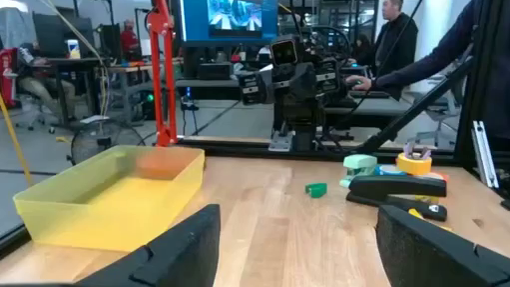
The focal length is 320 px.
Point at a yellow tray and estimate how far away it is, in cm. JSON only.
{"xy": [96, 208], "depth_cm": 39.2}
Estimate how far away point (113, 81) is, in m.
4.160
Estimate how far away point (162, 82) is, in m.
0.681
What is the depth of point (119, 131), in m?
2.501
